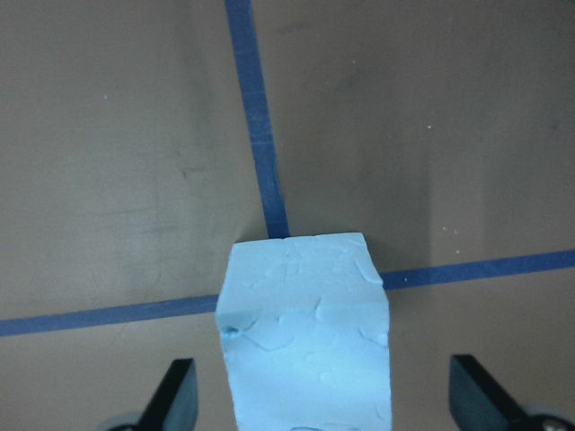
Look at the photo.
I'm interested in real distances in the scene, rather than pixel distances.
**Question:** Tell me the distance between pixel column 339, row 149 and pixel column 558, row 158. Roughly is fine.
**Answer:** 0.10 m

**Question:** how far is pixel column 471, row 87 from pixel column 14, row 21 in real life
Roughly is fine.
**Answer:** 0.18 m

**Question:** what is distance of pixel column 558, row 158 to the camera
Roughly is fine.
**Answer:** 0.18 m

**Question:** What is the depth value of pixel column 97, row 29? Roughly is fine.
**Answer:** 0.16 m

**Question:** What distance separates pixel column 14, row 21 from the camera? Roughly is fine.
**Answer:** 0.16 m

